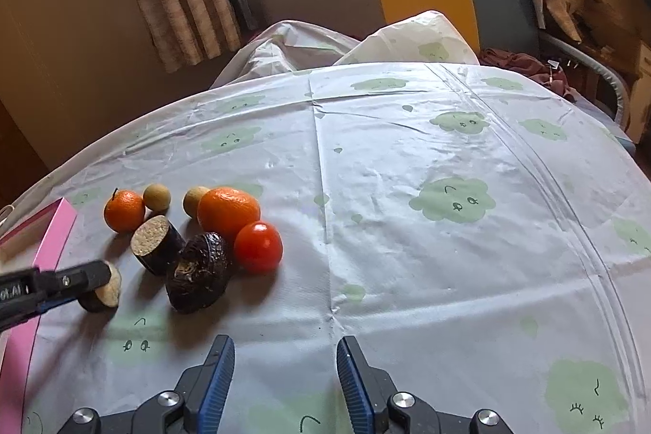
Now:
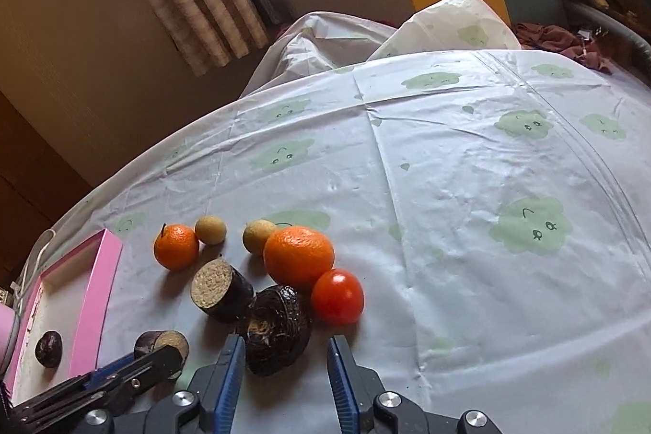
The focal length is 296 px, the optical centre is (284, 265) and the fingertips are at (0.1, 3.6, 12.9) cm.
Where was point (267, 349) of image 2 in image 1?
[189, 284]
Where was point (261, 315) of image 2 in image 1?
[188, 257]
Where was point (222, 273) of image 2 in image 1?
[159, 226]
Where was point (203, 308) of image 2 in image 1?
[140, 257]
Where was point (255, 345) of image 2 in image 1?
[179, 281]
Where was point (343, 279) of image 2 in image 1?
[264, 229]
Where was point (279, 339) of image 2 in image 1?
[200, 275]
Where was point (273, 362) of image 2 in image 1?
[194, 299]
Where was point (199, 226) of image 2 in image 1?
[147, 193]
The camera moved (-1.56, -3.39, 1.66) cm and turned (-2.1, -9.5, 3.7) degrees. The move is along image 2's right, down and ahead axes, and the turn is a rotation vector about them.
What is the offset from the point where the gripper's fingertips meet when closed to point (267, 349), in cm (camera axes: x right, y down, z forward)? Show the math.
Match in image 1: (189, 284)
Lens distortion: small
With the camera's turn undone = (189, 284) rotated by (2.1, 9.5, -3.7) degrees = (242, 277)
Disparity in y = 277 - 349 = -72 px
Pixels from centre = 277 - 265 = 12 px
Depth = (focal length * move down - pixels from centre * move ahead) / disparity = (296 * (-3.39) - 12 * 1.66) / (-72) = (-1003.44 - 19.92) / (-72) = -1023.36 / (-72) = 14.2 cm
Right of the camera: about -0.8 cm
Down from the camera: about 4.2 cm
Offset = (right, down, depth) - fingertips = (-0.8, 4.2, 14.2) - (0.1, 3.6, 12.9) = (-0.9, 0.6, 1.3) cm
Would the fingertips close on that exact spot? maybe
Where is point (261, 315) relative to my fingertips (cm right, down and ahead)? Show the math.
Match in image 1: (188, 257)
Lens distortion: small
With the camera's turn undone = (188, 257) rotated by (2.1, 9.5, -3.7) degrees = (239, 251)
Disparity in y = 251 - 315 = -64 px
Pixels from centre = 251 - 265 = -14 px
Depth = (focal length * move down - pixels from centre * move ahead) / disparity = (296 * (-3.39) - (-14) * 1.66) / (-64) = (-1003.44 - (-23.24)) / (-64) = -980.2 / (-64) = 15.3 cm
Right of the camera = (x - centre x) * depth / focal length = (261 - 284) * 15.3 / 296 = -1.2 cm
Down from the camera = (y - centre y) * depth / focal length = (315 - 265) * 15.3 / 296 = 2.6 cm
Offset = (right, down, depth) - fingertips = (-1.2, 2.6, 15.3) - (0.1, 3.6, 12.9) = (-1.3, -1.0, 2.4) cm
Would the fingertips close on that exact spot? no
